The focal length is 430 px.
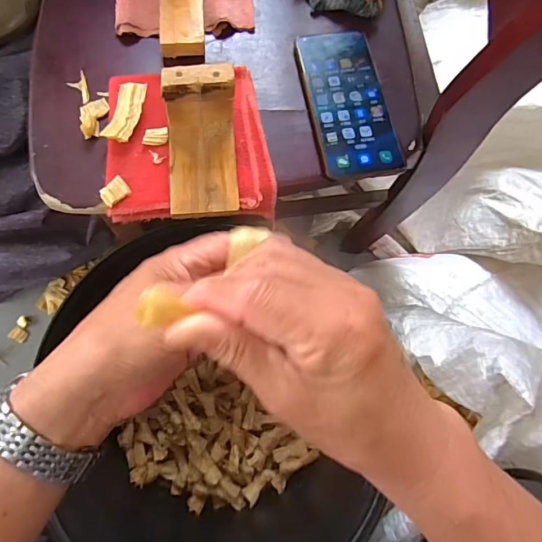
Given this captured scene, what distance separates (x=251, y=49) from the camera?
430mm

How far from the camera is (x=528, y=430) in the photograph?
0.402m

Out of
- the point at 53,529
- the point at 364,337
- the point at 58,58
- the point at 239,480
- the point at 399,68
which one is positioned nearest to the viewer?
the point at 364,337

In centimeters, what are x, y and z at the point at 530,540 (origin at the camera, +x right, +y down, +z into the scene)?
(11.5, 11.7, 23.9)

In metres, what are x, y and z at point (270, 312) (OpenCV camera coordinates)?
(-0.002, 0.016, 0.193)

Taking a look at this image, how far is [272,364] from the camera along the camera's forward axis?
206 millimetres

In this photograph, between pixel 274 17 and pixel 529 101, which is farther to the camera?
pixel 529 101

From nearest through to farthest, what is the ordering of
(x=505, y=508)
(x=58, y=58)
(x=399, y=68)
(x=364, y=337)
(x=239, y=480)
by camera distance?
(x=364, y=337), (x=505, y=508), (x=58, y=58), (x=399, y=68), (x=239, y=480)

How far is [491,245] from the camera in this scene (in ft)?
2.226

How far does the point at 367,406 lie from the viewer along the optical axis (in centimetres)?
20.0

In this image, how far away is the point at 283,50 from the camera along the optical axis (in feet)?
1.426

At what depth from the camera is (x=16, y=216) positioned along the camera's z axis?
20.99 inches

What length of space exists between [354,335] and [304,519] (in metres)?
0.482

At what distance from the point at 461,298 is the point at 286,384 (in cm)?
51.5

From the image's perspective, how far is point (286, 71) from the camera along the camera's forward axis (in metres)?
0.429

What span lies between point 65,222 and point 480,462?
529mm

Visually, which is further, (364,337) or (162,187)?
(162,187)

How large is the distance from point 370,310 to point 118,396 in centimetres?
14.6

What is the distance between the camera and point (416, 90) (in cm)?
44.1

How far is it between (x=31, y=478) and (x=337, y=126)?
35.7cm

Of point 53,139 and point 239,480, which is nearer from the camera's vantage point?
point 53,139

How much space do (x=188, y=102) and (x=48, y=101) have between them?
0.166 m

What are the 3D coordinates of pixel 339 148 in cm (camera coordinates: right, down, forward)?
(6.3, -11.8, 40.6)
